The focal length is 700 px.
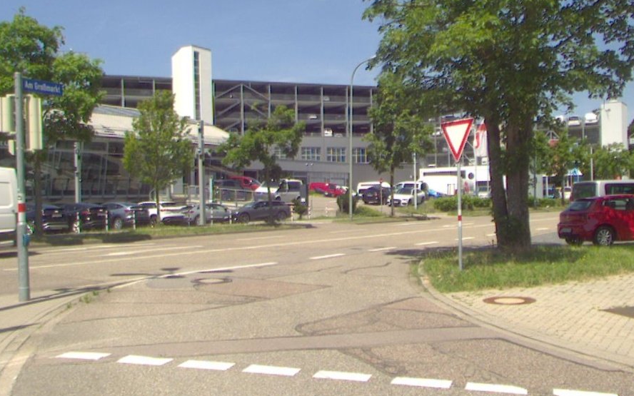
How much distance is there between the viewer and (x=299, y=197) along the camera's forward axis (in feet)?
181

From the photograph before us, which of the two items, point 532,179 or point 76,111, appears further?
point 76,111

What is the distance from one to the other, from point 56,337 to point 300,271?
774 centimetres

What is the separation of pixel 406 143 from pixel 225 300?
34808mm

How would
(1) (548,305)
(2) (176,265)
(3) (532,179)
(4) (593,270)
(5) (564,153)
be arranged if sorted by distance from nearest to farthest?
(1) (548,305), (4) (593,270), (3) (532,179), (2) (176,265), (5) (564,153)

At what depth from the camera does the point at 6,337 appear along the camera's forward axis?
26.6 ft

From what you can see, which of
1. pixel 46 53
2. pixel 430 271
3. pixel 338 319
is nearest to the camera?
pixel 338 319

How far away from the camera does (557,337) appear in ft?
26.6

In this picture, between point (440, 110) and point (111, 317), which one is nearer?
point (111, 317)

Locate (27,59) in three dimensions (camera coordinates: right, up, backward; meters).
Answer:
(-10.33, 4.75, -24.99)

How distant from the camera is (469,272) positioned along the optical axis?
13332mm

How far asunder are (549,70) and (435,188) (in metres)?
55.3

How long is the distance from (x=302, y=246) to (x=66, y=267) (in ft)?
28.2

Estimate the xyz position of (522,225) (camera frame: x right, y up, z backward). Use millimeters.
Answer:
(4498, -592, -15308)

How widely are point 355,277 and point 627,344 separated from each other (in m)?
7.21

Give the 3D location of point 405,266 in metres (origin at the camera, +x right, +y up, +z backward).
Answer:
(2.08, -1.54, -16.40)

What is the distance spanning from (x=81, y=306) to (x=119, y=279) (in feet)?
11.7

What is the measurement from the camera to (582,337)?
808 cm

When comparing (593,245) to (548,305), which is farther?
(593,245)

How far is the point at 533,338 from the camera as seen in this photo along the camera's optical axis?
8151 millimetres

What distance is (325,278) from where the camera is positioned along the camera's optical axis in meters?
14.0

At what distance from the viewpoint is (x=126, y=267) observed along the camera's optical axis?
16.6 metres

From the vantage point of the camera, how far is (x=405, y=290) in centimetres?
1248
